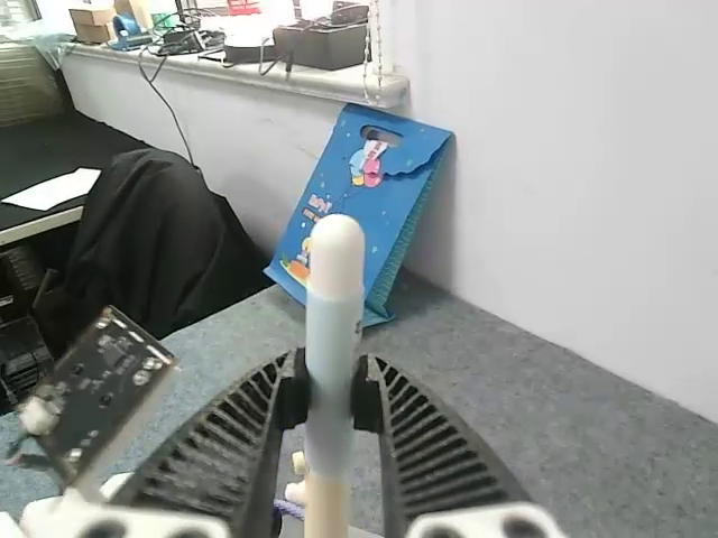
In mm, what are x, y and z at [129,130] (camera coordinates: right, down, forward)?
(-666, -401, 1520)

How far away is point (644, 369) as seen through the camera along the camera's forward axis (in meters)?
0.516

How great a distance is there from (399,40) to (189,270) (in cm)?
51.6

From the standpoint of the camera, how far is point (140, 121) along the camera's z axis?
1410mm

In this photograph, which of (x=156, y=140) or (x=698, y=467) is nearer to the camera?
(x=698, y=467)

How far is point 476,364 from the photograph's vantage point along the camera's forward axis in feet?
1.791

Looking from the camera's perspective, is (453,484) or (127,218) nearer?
(453,484)

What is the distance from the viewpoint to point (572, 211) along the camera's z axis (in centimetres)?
50.9

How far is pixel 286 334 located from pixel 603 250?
0.372 m

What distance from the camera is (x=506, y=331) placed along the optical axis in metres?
0.581

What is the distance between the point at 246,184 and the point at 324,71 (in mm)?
372

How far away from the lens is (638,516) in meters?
0.387

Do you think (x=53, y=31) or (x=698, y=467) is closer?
(x=698, y=467)

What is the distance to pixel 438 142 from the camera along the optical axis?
57.6cm

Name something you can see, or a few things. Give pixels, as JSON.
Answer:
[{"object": "white tube", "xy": [334, 324]}]

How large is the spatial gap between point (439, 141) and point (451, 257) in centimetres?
16.3

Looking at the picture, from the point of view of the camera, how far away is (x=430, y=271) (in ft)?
2.343

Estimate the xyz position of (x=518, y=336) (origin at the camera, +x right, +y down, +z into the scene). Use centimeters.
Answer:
(18.5, 8.0, 56.9)
